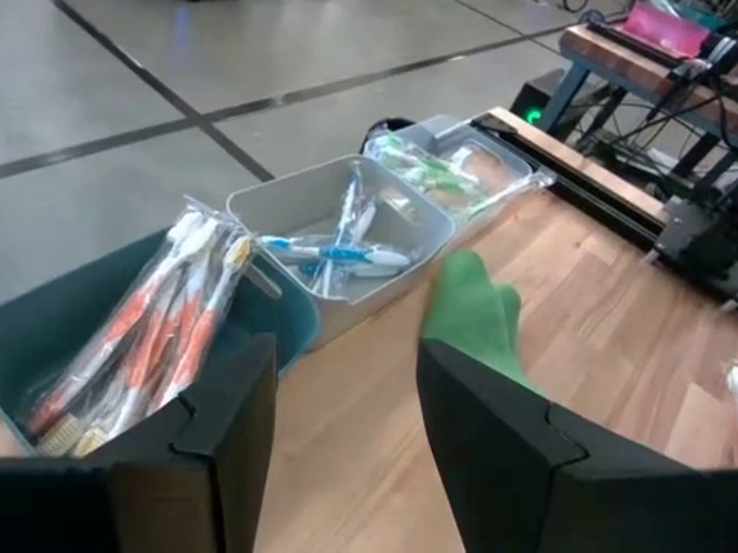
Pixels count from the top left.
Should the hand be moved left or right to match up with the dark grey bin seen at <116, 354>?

left

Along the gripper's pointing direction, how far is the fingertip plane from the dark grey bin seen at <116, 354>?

8 in

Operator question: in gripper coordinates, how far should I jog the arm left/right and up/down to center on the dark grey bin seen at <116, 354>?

5 in to the left, then 4 in down

